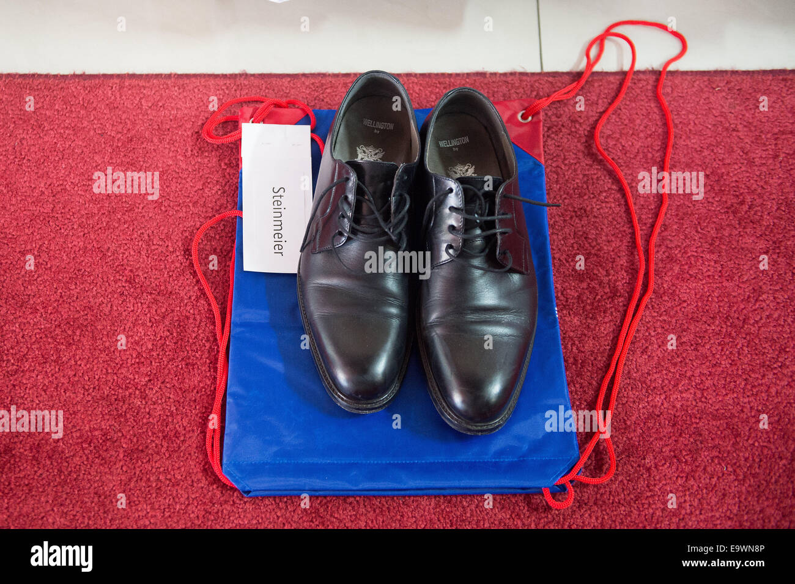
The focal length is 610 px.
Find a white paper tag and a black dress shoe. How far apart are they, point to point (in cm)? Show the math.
White paper tag: pixel (275, 195), depth ≈ 60.0 cm
Black dress shoe: pixel (473, 266), depth ≈ 52.0 cm
Offset across the image ≈ 19.8 cm
Depth offset = 60.0 - 52.0 = 8.0 cm
Straight-line distance = √(offset across the image² + depth offset²) = √(19.8² + 8.0²) = 21.4 cm
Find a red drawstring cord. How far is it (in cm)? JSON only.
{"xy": [655, 231], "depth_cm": 61.9}
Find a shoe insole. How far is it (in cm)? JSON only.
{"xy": [374, 132], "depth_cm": 57.6}
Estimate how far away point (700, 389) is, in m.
0.583
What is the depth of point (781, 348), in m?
0.597
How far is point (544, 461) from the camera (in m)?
0.527
